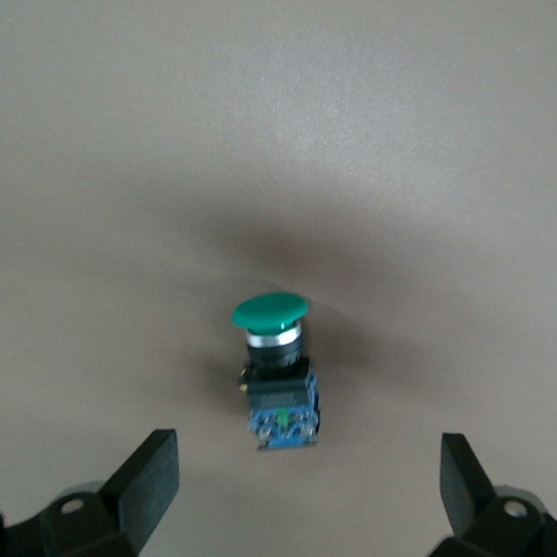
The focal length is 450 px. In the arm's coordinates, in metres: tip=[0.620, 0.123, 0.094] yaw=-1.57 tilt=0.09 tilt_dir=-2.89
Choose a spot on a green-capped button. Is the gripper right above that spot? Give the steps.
Green-capped button: at (268, 313)
Going straight down, the gripper lands at: (318, 352)
Error right in the picture ≈ -0.023 m
Error up in the picture ≈ 0.031 m
Picture right, in the arm's axes = (cos(yaw), sin(yaw)) = (cos(-1.57), sin(-1.57)) = (0.001, -1.000)
Picture up, in the arm's axes = (-sin(yaw), cos(yaw)) = (1.000, 0.001)
Move = error right × picture right + error up × picture up = -0.023 × (0.001, -1.000) + 0.031 × (1.000, 0.001) = (0.031, 0.023) m
Target = tip + move = (0.620, 0.123) + (0.031, 0.023) = (0.651, 0.146) m
Distance to move = √(0.031² + 0.023²) = 0.039 m
Lined up (within 0.02 m)? 0.039 ≥ 0.02, so no
